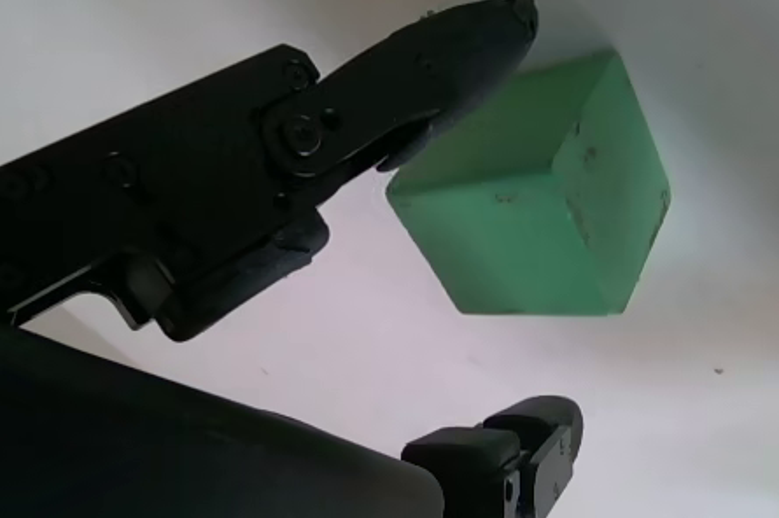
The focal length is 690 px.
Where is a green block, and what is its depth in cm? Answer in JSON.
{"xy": [536, 207], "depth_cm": 15.3}
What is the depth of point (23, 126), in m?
0.36
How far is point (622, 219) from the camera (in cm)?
16.6
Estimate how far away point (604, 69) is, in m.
0.16
